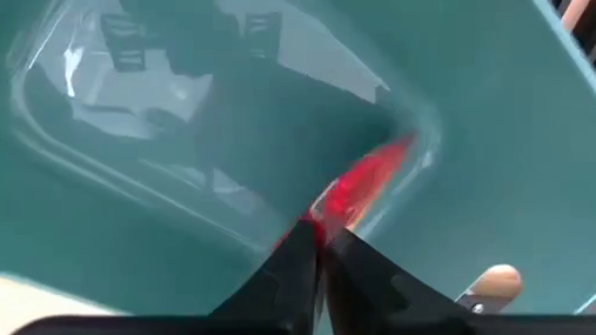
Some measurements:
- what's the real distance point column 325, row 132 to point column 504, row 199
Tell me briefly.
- The real-world distance between point column 325, row 132 and point column 504, row 199 is approximately 0.105 m.
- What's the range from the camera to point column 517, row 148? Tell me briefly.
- Measured from the camera, point column 517, row 148 is 0.189 m away.
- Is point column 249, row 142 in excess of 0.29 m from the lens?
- no
